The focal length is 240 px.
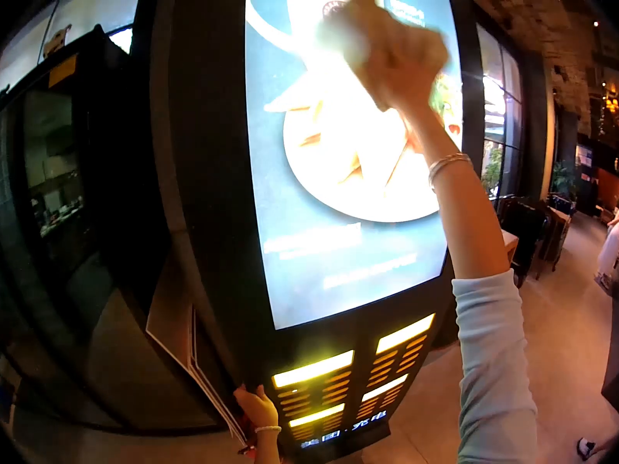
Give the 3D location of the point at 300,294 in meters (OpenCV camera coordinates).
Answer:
(-0.014, 0.097, 0.361)

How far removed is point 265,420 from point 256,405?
44 millimetres

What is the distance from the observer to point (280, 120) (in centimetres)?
25.5

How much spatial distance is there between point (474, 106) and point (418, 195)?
247mm

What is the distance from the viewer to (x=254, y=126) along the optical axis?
244 millimetres

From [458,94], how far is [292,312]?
49.4cm

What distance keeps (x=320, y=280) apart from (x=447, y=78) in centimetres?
42.4

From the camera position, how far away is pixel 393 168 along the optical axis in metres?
0.331

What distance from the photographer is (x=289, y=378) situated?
433mm

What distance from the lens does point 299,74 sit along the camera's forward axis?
238 millimetres

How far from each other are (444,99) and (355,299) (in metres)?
0.397

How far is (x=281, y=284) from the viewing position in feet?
1.117

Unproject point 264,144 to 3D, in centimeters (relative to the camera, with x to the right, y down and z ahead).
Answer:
(-5.2, -10.0, 25.7)

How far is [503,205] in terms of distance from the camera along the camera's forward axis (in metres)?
2.278

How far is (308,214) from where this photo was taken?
321 millimetres

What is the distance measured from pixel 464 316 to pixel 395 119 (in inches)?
10.45

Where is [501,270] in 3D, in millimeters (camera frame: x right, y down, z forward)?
(188, 36, 174)

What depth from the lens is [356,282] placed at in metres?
0.398
